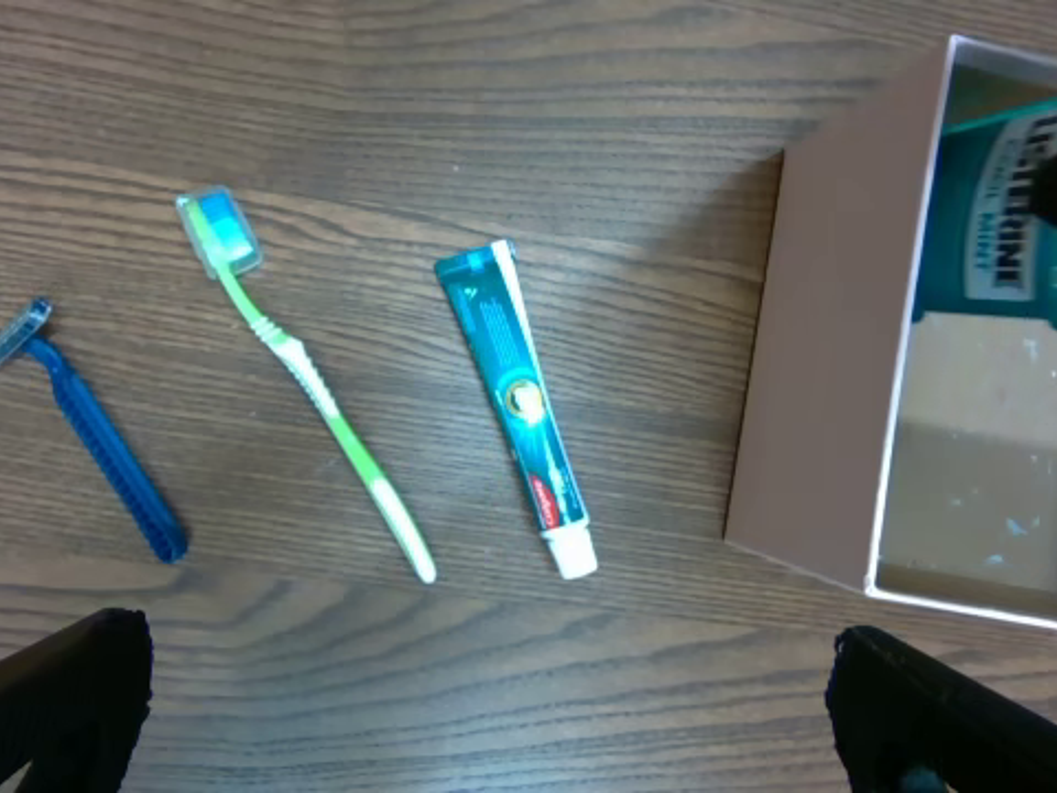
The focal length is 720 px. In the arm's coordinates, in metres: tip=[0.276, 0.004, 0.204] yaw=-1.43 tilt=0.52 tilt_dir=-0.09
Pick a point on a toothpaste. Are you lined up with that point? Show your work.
Toothpaste: at (476, 274)
Going straight down, the gripper lands at: (419, 501)
Error right in the image ≈ 0.023 m
Error up in the image ≈ 0.097 m
Image right, in the arm's axes = (cos(yaw), sin(yaw)) = (cos(-1.43), sin(-1.43)) = (0.140, -0.990)
Image up, in the arm's axes = (-sin(yaw), cos(yaw)) = (0.990, 0.140)
Move = error right * image right + error up * image up = 0.023 * (0.140, -0.990) + 0.097 * (0.990, 0.140) = (0.099, -0.009) m
New position = tip + move = (0.276, 0.004) + (0.099, -0.009) = (0.375, -0.005) m
Distance to move = sqrt(0.099^2 + (-0.009)^2) = 0.099 m
Lined up (within 0.02 m)? 0.099 >= 0.02, so no
